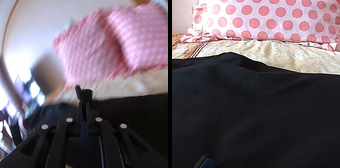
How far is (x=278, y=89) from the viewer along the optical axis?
186mm

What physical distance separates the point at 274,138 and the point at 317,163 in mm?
40

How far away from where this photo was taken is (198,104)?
160 mm

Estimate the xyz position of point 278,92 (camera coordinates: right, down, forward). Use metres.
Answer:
(0.025, 0.009, 0.182)

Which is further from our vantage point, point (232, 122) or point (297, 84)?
point (297, 84)

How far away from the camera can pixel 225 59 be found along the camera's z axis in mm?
237

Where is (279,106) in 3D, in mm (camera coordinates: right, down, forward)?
(24, 22, 164)

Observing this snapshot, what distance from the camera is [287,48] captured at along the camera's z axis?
39.8 cm

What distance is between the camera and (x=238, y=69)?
8.33 inches

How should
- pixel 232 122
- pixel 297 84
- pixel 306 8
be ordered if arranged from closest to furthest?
pixel 232 122 < pixel 297 84 < pixel 306 8

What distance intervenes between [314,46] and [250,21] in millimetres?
186

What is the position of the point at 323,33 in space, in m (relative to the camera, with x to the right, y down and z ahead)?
(0.184, -0.147, 0.433)

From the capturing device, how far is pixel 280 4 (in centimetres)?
41.6

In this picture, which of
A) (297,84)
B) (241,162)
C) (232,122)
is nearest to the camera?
(241,162)

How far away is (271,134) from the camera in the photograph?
0.431 ft

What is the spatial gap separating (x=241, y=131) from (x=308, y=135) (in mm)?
56

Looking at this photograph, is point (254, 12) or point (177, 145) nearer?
point (177, 145)

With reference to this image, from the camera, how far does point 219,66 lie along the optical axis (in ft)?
0.70

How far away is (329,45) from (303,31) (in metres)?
0.08

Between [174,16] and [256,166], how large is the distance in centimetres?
64.0

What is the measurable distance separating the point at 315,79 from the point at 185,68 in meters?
0.17

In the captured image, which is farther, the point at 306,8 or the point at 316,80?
the point at 306,8

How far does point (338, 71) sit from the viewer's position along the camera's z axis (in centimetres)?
30.5
